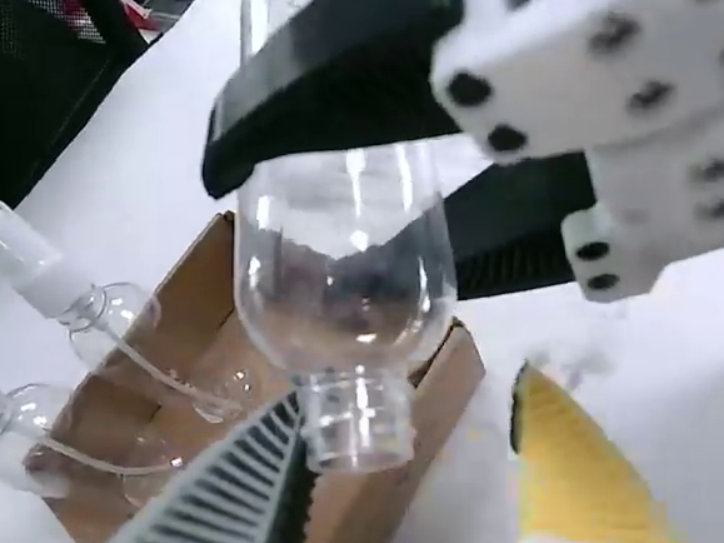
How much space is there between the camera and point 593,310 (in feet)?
0.812

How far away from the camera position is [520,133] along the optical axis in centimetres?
6.9

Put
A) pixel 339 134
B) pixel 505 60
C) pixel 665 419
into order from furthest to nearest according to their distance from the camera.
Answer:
pixel 665 419
pixel 339 134
pixel 505 60

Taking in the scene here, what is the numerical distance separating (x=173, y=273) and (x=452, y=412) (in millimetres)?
158

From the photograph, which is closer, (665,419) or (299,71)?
(299,71)

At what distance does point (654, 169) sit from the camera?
7.4 centimetres

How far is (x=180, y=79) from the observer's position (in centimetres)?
44.4

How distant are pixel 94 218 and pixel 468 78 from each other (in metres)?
0.392

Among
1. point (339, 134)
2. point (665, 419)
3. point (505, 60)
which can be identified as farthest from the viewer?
point (665, 419)

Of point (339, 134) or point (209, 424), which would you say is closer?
point (339, 134)

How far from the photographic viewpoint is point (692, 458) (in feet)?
0.706

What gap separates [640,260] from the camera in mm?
93

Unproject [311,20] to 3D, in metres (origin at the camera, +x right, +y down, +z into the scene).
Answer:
(-0.007, -0.033, 0.075)

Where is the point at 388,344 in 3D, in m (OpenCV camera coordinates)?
(0.005, 0.013, 0.102)

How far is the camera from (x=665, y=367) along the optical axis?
0.759 ft

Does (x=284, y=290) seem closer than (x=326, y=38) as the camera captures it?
No

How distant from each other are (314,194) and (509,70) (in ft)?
0.164

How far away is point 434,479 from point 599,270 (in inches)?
6.40

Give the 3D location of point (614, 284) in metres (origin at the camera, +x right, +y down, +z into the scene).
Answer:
(0.045, 0.002, 0.102)

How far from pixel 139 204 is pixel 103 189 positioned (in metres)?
0.039

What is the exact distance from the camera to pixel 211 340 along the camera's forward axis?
313mm

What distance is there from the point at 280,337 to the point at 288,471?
23 millimetres

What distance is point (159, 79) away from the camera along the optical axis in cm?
45.3
